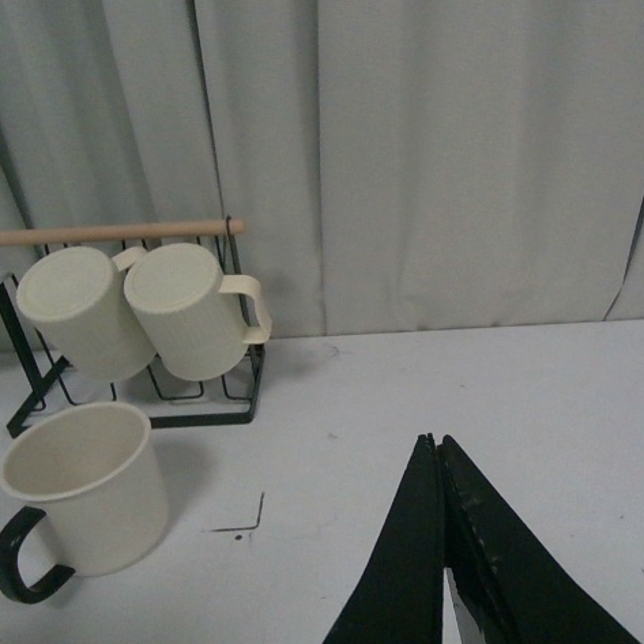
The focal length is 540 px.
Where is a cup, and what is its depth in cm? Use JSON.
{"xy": [83, 473], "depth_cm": 41.4}
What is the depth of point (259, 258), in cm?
57.1
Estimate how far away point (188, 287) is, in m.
0.419
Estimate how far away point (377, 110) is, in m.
0.484
